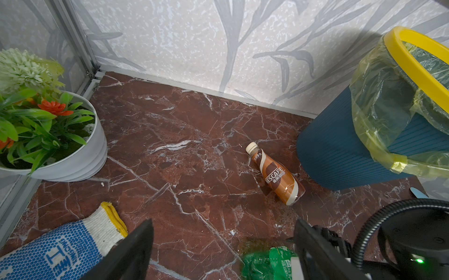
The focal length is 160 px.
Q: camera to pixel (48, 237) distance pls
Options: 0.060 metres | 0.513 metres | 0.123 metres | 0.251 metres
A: 0.251 metres
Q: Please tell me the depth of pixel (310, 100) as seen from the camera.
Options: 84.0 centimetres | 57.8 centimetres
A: 57.8 centimetres
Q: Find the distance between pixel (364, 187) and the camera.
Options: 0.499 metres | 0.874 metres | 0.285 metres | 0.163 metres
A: 0.499 metres
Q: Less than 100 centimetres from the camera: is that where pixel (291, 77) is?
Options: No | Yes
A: Yes
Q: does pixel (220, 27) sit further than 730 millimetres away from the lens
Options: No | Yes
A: No
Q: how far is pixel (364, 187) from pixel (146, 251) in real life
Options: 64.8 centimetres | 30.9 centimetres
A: 64.8 centimetres
